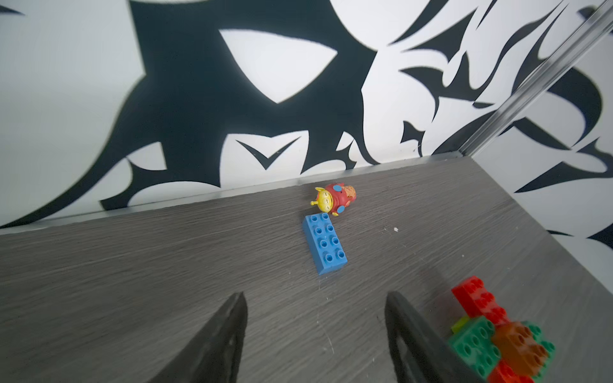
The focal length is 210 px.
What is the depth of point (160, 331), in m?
0.179
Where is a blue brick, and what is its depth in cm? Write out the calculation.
Pixel: (326, 251)
Endpoints: (309, 247), (337, 237)
Apparent size = √((337 − 309)² + (247 − 237)²) = 30 px
Real size ≈ 3.6 cm
Depth = focal length × real size / apparent size = 210 × 3.6 / 30 = 25.2 cm
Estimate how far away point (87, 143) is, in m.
0.194
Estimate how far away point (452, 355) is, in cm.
6.1
